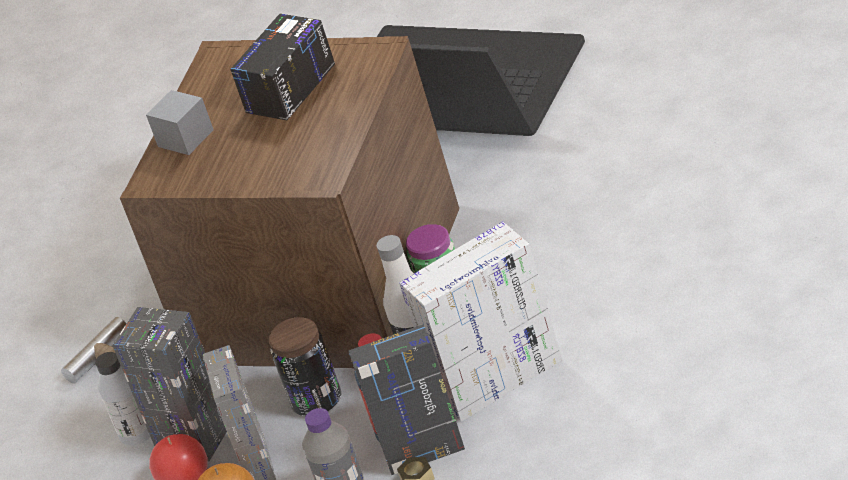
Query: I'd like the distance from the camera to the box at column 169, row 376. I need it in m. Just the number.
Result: 3.57
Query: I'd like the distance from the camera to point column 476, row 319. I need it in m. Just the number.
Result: 3.54
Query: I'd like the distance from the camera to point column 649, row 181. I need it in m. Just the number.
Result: 3.88
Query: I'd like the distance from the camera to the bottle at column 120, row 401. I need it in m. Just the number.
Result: 3.67
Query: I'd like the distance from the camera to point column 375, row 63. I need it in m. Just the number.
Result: 3.73
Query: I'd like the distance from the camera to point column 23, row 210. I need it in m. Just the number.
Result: 4.17
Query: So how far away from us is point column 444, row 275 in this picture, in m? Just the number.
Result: 3.51
